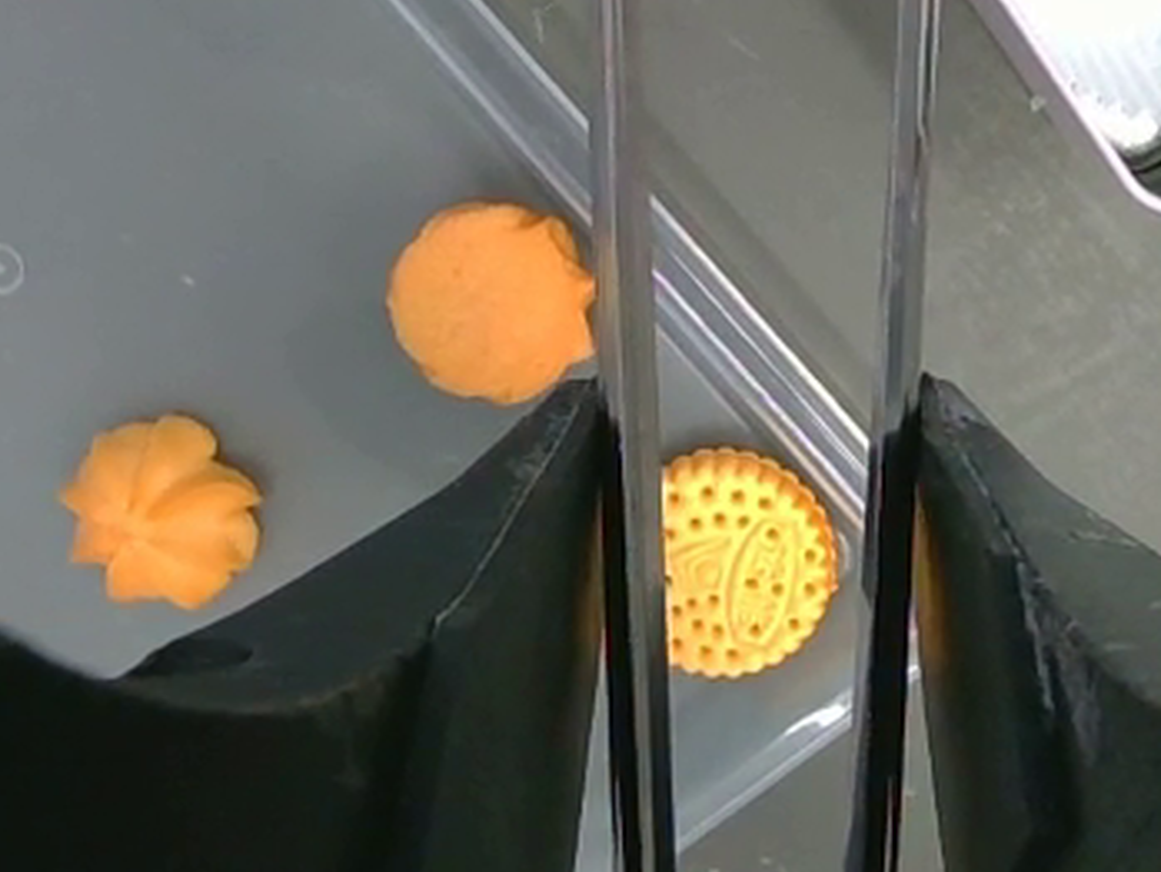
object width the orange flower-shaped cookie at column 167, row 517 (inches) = 1.6
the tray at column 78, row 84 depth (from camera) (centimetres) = 27.0
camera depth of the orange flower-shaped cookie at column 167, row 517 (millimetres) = 272
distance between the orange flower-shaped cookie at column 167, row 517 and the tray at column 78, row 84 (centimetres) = 9.3
